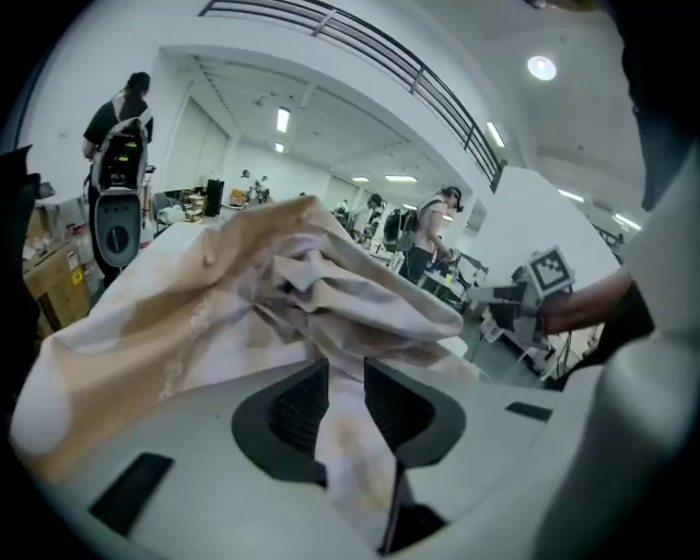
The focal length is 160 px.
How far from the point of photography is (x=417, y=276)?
153.9 cm

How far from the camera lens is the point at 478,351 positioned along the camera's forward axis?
5.879 feet

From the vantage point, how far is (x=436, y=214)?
132.0cm

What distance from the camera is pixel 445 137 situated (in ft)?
6.101

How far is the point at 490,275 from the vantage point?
2.793m

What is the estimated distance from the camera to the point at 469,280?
7.716 feet

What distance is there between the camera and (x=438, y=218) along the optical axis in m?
1.328

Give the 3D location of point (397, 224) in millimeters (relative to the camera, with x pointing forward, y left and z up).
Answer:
(1482, -454, 503)

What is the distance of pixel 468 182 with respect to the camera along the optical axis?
2439 millimetres

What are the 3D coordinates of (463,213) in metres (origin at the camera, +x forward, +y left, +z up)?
(2.909, -2.374, 1.341)

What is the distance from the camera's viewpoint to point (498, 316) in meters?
0.252
